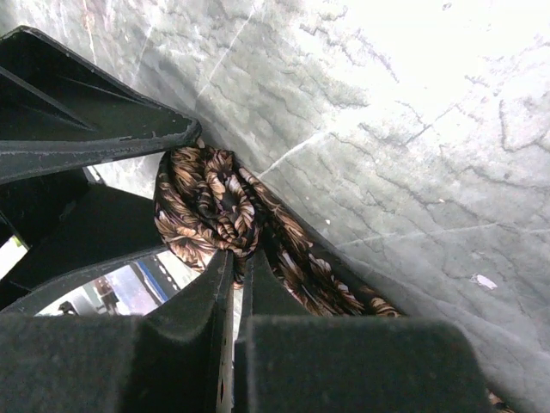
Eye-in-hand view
Q1. Is the point at <29, 250> at a shallower depth than the point at <195, 286>? (Y/N)
A1. N.

Q2. Let me know whether the point at <177, 233> is farther from the camera than 27 cm. (Y/N)
A2. N.

Q3. Estimate how far the point at <272, 243> lies from the point at <195, 286> in the physical scene.
A3. Approximately 4.9 cm.

Q4. Please tell me the depth of the point at <368, 238> as seen from the camera.
A4. Approximately 11.3 cm.

Q5. Let me check the distance from the point at <383, 225> to the point at <177, 233>.
A5. Approximately 7.7 cm.

Q6. Find the distance between the point at <392, 136> and the camera.
A6. Approximately 9.0 cm.

Q7. The point at <383, 225> — depth?
A7. Approximately 10.5 cm.

Q8. What distance is the point at <272, 243> from the camera at?
A8. Approximately 14.0 cm.

